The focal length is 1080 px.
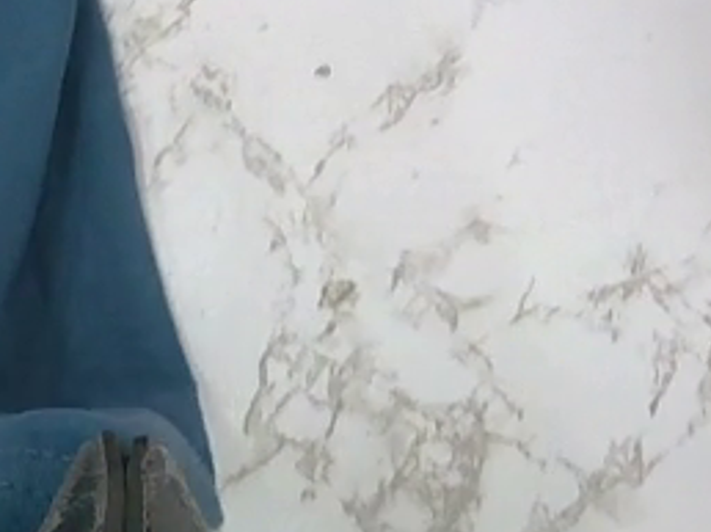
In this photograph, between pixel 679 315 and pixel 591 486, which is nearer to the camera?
pixel 591 486

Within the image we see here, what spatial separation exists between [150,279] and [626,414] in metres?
0.148

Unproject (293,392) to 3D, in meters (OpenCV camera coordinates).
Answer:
(-0.019, 0.039, 0.330)

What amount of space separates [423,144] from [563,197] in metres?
0.047

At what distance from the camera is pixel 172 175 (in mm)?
357

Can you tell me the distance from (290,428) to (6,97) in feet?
0.476

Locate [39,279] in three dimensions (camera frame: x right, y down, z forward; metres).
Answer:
(-0.100, 0.004, 0.334)

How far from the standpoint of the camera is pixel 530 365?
33.9cm

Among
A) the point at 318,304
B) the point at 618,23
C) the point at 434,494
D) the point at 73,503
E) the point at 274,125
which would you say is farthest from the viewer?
the point at 618,23

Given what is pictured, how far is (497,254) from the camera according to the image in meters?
0.353

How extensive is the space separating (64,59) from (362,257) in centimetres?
12.1

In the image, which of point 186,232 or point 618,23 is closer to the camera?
point 186,232

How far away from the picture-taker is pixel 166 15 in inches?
15.06

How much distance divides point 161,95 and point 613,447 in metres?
0.184

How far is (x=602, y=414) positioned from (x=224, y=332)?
0.114 meters

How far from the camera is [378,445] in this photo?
32.5 centimetres

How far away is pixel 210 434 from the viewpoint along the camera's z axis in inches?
12.70

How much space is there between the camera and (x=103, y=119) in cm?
35.8

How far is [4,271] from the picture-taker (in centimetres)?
32.7

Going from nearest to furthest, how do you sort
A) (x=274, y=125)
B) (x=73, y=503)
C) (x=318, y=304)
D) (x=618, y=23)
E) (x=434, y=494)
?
1. (x=73, y=503)
2. (x=434, y=494)
3. (x=318, y=304)
4. (x=274, y=125)
5. (x=618, y=23)

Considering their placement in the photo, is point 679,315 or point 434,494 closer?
point 434,494

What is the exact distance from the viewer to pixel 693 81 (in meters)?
0.383

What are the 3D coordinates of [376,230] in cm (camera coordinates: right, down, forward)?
(0.6, -1.1, 35.4)
